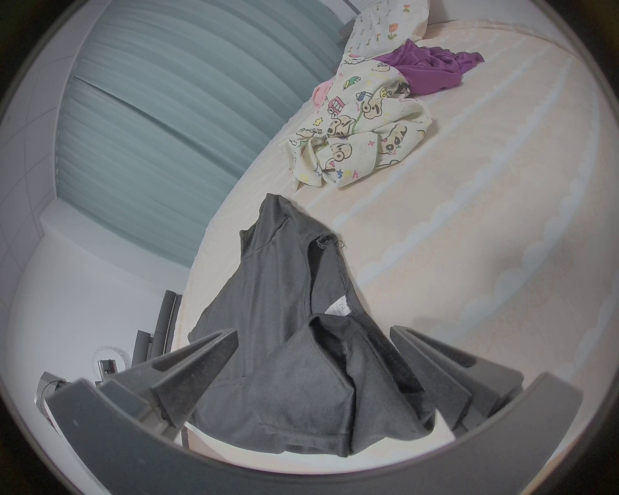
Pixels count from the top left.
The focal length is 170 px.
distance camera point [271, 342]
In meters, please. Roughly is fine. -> 0.19 m
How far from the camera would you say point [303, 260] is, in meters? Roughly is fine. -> 0.21 m
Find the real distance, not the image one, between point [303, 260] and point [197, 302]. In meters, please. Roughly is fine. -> 0.62 m
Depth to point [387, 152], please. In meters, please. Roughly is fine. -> 0.18 m
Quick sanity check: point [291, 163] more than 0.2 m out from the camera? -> Yes
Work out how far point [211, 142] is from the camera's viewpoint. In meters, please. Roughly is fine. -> 1.18 m
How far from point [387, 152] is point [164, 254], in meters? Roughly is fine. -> 2.85 m
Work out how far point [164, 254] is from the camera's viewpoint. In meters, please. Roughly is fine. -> 1.97 m
